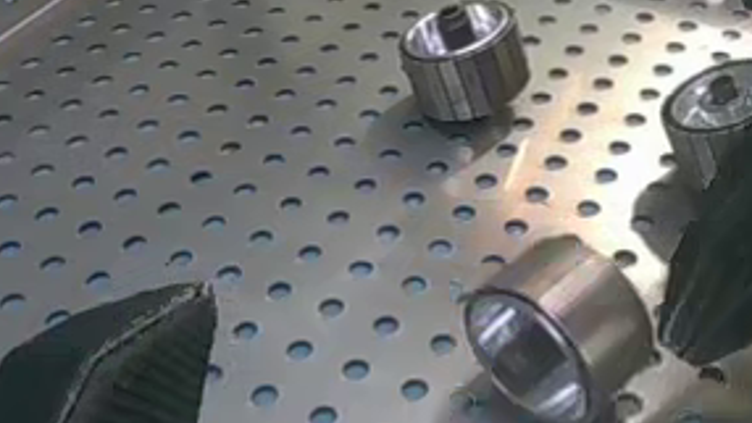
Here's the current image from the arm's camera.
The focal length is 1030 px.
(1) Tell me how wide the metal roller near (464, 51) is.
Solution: around 0.033 m
